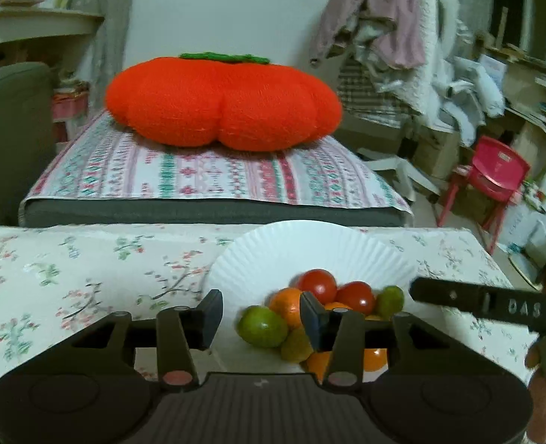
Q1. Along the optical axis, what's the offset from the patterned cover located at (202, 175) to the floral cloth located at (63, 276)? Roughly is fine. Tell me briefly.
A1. -5 inches.

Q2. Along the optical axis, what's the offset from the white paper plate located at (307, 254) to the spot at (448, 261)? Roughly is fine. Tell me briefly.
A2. 4 inches.

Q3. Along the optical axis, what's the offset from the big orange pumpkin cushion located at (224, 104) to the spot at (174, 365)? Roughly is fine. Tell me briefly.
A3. -9 inches.

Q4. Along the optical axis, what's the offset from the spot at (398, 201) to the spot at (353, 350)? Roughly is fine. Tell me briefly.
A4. -13 inches.

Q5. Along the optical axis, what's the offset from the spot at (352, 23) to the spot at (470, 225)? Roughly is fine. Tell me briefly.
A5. 17 inches.

